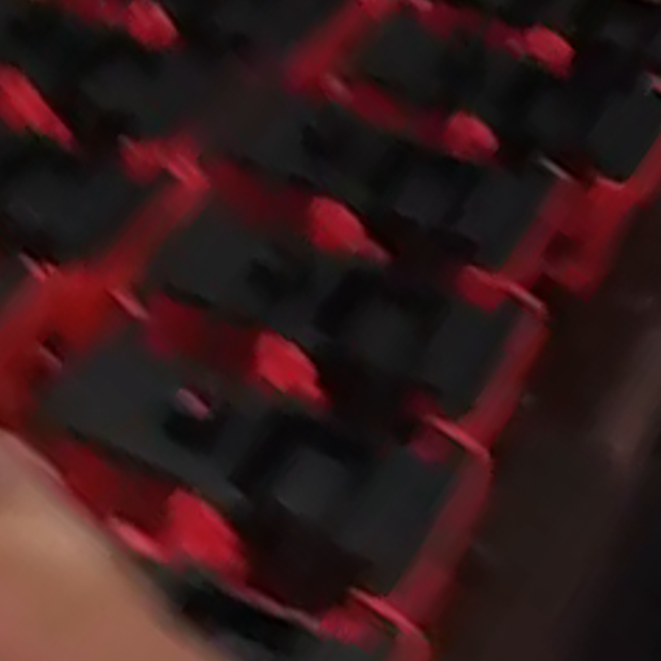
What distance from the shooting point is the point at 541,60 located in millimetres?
728

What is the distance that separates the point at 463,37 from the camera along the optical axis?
73.6 cm

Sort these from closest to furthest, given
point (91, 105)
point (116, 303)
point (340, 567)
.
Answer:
point (340, 567) → point (116, 303) → point (91, 105)

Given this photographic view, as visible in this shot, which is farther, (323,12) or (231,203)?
(323,12)

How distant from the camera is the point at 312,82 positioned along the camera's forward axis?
721 millimetres

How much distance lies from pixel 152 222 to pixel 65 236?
3.7 centimetres

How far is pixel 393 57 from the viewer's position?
722 mm

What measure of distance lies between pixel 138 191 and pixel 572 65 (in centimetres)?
21.8

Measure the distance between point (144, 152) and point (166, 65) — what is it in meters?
0.064

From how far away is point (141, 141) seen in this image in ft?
2.231

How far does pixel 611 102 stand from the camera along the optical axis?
73.5 cm

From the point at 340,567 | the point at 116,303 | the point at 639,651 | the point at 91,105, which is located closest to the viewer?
the point at 340,567

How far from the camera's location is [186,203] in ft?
2.115

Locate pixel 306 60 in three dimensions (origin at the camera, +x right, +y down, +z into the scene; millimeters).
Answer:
(-11, -128, 737)

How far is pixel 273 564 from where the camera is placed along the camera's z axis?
1.767 ft

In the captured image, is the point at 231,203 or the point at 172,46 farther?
the point at 172,46

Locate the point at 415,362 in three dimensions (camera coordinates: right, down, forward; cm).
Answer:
(3.2, 1.2, 59.7)

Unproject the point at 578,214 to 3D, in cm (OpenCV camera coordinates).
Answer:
(10.7, -5.0, 66.9)

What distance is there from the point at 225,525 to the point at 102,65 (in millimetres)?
262

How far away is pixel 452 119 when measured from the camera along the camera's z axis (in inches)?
27.59

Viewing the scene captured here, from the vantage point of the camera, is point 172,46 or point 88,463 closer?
point 88,463

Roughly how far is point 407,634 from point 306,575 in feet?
0.133

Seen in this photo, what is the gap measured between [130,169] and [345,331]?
134mm
